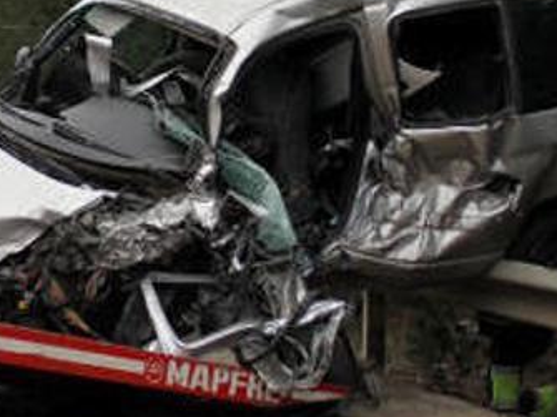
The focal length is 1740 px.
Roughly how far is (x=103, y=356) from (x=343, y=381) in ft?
4.23

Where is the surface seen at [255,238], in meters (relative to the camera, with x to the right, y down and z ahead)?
(-0.10, 0.13, 7.30)

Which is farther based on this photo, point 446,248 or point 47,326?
point 446,248

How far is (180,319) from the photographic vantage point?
283 inches

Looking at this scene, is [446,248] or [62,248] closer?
[62,248]

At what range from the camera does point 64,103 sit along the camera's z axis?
8871mm

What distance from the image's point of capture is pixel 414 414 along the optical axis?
24.9 feet

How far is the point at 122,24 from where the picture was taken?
9.07m

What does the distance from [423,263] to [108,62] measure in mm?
1793

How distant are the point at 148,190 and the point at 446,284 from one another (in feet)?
6.08

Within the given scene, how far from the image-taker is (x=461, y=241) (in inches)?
325

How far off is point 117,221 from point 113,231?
0.18 feet

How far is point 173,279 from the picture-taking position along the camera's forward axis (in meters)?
7.06

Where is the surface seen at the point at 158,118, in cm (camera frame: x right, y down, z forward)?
(-54, -40, 786)

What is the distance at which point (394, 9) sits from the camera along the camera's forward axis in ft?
27.5

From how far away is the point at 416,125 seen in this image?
8455 mm

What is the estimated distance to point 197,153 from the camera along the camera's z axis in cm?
744

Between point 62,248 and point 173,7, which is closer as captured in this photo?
point 62,248

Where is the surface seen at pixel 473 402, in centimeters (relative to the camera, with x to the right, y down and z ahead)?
(94, 94, 839)

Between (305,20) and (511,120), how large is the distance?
1266 millimetres

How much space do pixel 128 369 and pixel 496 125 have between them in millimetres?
2872
